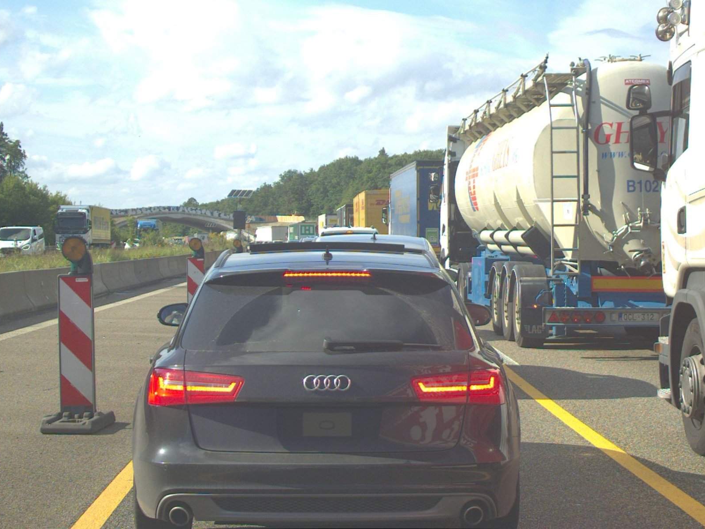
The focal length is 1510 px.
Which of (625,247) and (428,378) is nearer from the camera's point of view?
(428,378)

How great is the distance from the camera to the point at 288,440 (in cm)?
651

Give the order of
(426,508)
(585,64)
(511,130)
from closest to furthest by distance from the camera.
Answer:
(426,508)
(585,64)
(511,130)

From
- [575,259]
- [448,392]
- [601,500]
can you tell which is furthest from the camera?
[575,259]

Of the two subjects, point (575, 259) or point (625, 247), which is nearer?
point (625, 247)

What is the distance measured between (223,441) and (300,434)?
340 millimetres

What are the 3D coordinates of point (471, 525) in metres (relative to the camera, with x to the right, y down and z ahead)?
(0.52, 1.13, 6.57)

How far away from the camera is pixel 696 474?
390 inches

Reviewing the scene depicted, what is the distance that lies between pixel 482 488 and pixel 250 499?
100cm

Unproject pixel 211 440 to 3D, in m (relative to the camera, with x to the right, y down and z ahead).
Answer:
(-0.61, 0.75, 6.50)

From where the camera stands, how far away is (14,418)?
41.4 feet

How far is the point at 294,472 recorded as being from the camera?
6399 mm

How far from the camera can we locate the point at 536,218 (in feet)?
68.3

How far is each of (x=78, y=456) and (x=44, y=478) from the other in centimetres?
98

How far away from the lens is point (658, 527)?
8.11m

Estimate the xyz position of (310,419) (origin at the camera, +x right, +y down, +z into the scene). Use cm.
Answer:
(-18, 67, 661)

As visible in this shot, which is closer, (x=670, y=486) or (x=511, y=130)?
(x=670, y=486)

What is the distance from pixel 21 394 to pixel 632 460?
21.3ft

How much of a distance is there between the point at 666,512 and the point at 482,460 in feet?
7.76

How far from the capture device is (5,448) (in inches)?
428

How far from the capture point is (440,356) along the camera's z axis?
6599mm

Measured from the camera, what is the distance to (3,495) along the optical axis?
8.93 metres

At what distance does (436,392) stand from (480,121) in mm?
22455
